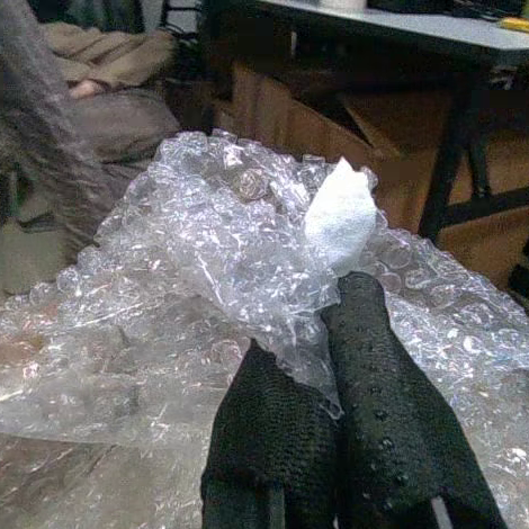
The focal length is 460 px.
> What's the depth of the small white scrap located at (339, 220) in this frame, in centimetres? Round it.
Around 9 centimetres.
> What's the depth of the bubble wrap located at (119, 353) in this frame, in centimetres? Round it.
Around 11 centimetres.
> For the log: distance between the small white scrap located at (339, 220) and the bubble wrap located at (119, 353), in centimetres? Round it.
Around 6 centimetres.
